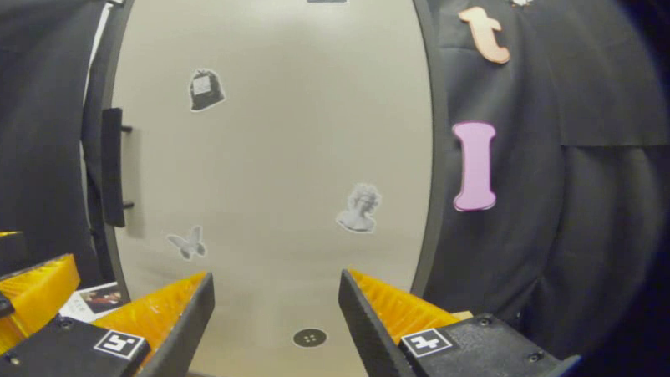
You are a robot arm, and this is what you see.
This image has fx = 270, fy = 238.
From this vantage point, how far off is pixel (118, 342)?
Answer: 5.3 centimetres
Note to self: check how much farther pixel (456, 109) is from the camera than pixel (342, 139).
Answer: 68.6 centimetres
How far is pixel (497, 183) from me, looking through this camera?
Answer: 90.6 centimetres
